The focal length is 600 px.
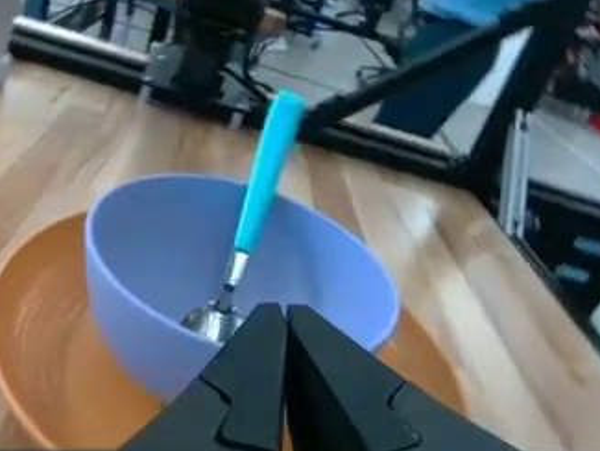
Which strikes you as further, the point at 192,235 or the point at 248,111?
the point at 248,111

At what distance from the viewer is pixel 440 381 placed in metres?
0.35

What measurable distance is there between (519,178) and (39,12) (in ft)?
5.21

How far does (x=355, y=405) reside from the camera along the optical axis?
6.9 centimetres

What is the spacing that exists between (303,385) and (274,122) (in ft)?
0.93

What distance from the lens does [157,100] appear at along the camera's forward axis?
695 mm

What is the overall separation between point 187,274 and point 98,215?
7.2cm

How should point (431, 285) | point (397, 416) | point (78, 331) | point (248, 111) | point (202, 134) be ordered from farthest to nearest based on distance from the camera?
1. point (248, 111)
2. point (202, 134)
3. point (431, 285)
4. point (78, 331)
5. point (397, 416)

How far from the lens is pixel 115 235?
11.47 inches

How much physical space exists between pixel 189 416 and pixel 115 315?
183 millimetres

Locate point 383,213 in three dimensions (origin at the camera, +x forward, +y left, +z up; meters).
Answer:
(0.623, -0.083, 0.012)

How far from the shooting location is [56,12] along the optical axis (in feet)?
6.28

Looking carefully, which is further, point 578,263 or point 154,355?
point 578,263

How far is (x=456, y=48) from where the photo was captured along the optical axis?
703mm

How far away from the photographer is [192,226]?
334 millimetres

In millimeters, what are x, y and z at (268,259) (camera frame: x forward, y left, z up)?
(346, 19, -20)

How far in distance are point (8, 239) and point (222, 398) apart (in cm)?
34.5

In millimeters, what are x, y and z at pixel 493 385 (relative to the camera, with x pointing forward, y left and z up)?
(415, -129, -107)

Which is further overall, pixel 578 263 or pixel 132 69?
pixel 578 263

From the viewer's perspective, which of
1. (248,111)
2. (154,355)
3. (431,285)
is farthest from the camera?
(248,111)

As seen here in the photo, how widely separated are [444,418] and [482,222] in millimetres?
660

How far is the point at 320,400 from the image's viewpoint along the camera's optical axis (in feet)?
0.25

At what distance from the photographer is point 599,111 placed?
93.7 centimetres
